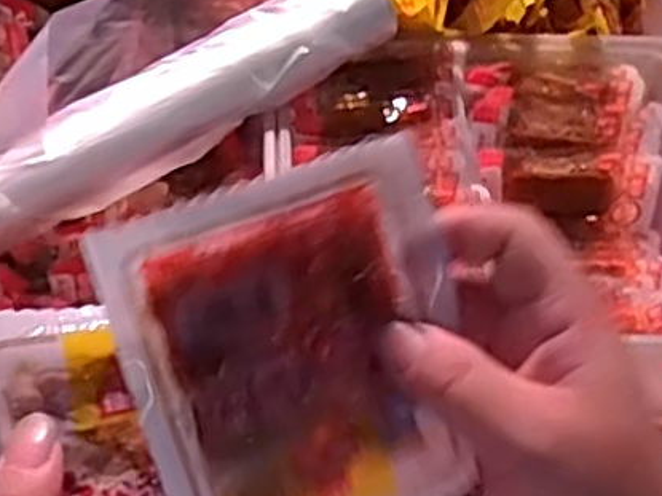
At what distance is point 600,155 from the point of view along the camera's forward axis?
2.306ft

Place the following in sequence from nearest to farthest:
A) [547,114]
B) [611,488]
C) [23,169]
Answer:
[611,488] < [23,169] < [547,114]

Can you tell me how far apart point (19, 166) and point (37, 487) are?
1.182 feet

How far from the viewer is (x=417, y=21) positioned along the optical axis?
2.349ft

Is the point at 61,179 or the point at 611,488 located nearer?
the point at 611,488

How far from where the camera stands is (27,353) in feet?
0.895

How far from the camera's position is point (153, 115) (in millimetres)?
606

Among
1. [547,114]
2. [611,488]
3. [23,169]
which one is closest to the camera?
[611,488]

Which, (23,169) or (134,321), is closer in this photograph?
(134,321)

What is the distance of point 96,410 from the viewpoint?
0.915 feet

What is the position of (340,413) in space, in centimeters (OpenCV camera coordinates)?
(0.3, 4.7, 28.0)

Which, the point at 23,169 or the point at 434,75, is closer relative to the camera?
the point at 23,169

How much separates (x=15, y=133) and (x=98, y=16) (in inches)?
4.78

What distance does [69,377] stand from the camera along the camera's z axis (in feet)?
0.910

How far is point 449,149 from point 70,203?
0.257 meters

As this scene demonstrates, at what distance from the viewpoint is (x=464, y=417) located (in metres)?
0.258

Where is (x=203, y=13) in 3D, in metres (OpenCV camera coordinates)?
(-0.090, -0.165, 0.692)

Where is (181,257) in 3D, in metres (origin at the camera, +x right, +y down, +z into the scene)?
(-0.040, 0.003, 0.258)

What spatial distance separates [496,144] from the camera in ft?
2.362

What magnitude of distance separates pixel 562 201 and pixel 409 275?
453 millimetres

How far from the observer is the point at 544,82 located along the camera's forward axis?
0.727 metres

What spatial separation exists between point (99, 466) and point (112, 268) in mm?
61

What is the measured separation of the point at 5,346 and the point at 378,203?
11.1cm
